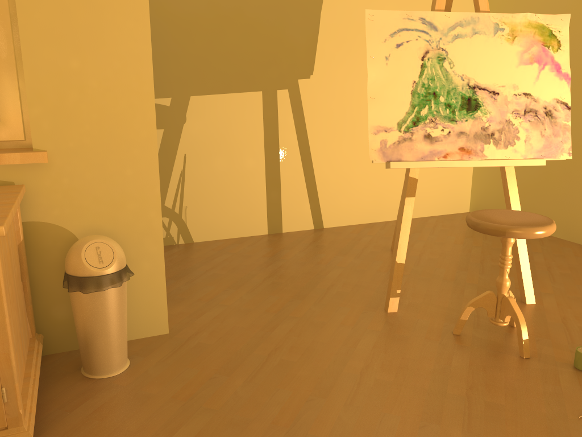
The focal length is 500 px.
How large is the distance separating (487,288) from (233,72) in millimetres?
2183

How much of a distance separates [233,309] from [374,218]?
2052mm

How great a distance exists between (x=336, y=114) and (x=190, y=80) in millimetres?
1155

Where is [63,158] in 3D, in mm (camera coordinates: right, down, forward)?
(-881, -232, 1950)

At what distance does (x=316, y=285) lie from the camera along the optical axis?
2.86m

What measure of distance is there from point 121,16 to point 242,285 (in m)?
1.53

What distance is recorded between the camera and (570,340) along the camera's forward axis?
7.27 feet

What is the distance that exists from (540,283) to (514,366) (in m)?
1.06

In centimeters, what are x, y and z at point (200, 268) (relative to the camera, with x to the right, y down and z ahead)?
(-56, 31, 313)

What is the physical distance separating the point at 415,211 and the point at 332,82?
54.2 inches

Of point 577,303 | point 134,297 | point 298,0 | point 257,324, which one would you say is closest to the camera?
point 134,297

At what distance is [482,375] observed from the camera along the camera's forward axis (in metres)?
1.94

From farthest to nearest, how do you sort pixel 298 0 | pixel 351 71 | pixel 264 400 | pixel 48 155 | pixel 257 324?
pixel 351 71, pixel 298 0, pixel 257 324, pixel 48 155, pixel 264 400

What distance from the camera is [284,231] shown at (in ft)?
13.0

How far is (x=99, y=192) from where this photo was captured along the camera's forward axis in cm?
203

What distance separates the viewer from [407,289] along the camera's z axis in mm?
2803

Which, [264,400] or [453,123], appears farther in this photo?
[453,123]

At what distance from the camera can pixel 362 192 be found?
417 centimetres

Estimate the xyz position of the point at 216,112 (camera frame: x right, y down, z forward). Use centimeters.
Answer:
(-52, -74, 355)

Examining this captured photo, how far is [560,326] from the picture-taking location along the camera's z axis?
2.35 meters

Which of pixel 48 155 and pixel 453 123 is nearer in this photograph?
pixel 48 155

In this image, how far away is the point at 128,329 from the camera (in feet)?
7.22
